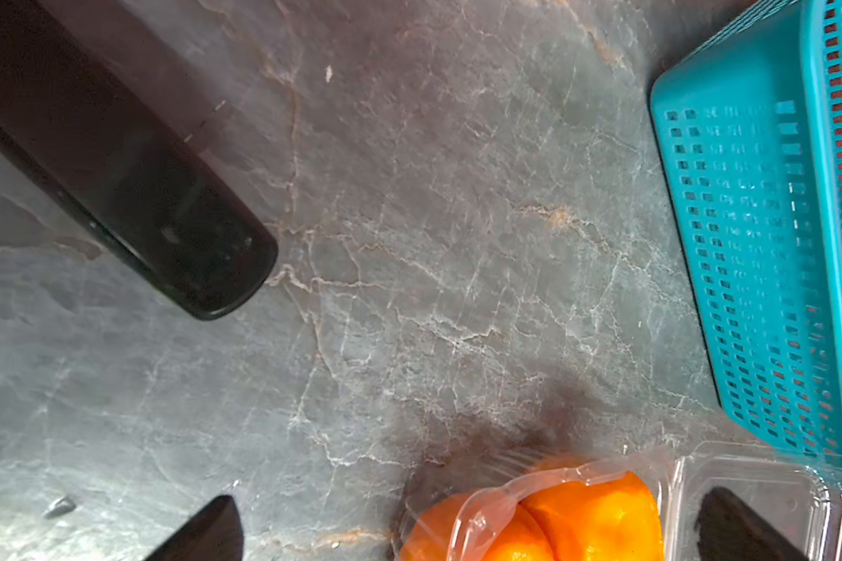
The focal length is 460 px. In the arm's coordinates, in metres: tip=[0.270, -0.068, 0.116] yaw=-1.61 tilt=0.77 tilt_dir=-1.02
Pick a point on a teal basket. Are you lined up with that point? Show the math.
Teal basket: at (796, 109)
Spot straight below the gripper: (296, 376)
Gap right in the image ~ 0.212 m
Gap up in the image ~ 0.105 m
Image right, in the arm's axes = (cos(yaw), sin(yaw)) = (cos(-1.61), sin(-1.61)) = (-0.039, -0.999)
Image up, in the arm's axes = (-sin(yaw), cos(yaw)) = (0.999, -0.039)
Move = gap right * image right + gap up * image up = 0.212 * (-0.039, -0.999) + 0.105 * (0.999, -0.039) = (0.097, -0.216) m
Target = tip + move = (0.270, -0.068) + (0.097, -0.216) = (0.367, -0.284) m
Distance to move = sqrt(0.097**2 + (-0.216)**2) = 0.237 m
Lined up (within 0.02 m)? 0.237 >= 0.02, so no
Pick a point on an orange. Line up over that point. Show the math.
Orange: at (598, 523)
Spot straight below the gripper: (296, 376)
Gap right in the image ~ 0.115 m
Gap up in the image ~ -0.075 m
Image right, in the arm's axes = (cos(yaw), sin(yaw)) = (cos(-1.61), sin(-1.61)) = (-0.039, -0.999)
Image up, in the arm's axes = (-sin(yaw), cos(yaw)) = (0.999, -0.039)
Move = gap right * image right + gap up * image up = 0.115 * (-0.039, -0.999) + (-0.075) * (0.999, -0.039) = (-0.079, -0.112) m
Target = tip + move = (0.270, -0.068) + (-0.079, -0.112) = (0.191, -0.180) m
Distance to move = sqrt((-0.079)**2 + (-0.112)**2) = 0.137 m
Lined up to begin with (within 0.02 m)? 0.137 >= 0.02, so no
